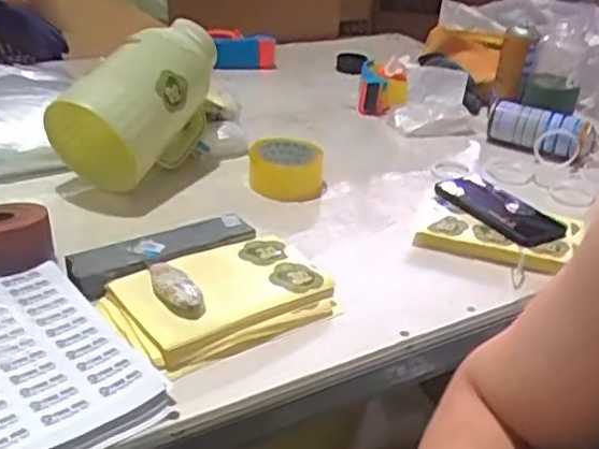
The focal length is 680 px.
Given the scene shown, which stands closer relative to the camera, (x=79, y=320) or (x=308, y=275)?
(x=79, y=320)

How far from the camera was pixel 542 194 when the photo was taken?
38.65 inches

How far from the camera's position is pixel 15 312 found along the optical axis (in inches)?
25.16

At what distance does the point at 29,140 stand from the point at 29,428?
1.687 feet

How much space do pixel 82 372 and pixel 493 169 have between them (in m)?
0.68

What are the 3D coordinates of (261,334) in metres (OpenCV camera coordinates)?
(-0.035, 0.104, 0.638)

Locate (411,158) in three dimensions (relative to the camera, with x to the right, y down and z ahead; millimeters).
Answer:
(179, -106, 1075)

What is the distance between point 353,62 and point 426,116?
0.841ft

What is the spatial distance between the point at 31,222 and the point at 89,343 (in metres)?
0.17

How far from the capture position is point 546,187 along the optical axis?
0.99 metres

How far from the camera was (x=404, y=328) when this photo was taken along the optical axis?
672mm

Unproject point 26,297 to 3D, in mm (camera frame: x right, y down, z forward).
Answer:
(-263, 70, 660)

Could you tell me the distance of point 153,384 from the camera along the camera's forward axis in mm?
565

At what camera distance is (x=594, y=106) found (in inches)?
53.27

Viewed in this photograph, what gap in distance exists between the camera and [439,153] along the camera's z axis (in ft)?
3.60

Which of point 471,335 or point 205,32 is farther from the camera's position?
point 205,32

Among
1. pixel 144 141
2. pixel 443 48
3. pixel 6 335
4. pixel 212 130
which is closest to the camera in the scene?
pixel 6 335

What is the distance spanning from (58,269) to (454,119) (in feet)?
2.34

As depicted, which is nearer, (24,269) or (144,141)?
(24,269)

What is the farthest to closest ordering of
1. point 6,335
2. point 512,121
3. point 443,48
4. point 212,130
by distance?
point 443,48 > point 512,121 > point 212,130 > point 6,335

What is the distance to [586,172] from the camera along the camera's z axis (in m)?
1.04

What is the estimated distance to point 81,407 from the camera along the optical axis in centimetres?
54.1

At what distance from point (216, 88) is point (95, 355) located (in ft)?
1.99
